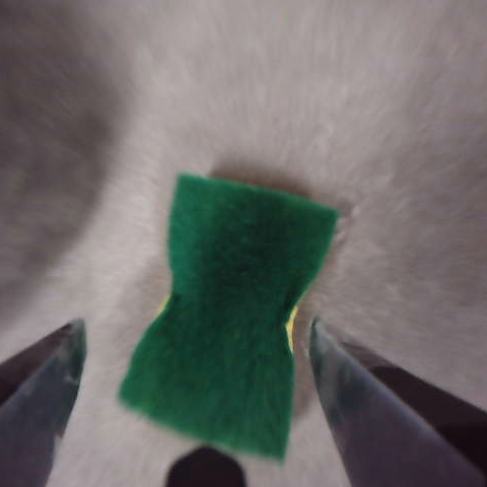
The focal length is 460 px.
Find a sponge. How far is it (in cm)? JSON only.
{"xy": [212, 370], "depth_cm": 18.2}
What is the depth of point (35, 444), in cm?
10.0
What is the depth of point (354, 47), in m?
0.229
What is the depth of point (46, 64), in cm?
24.7
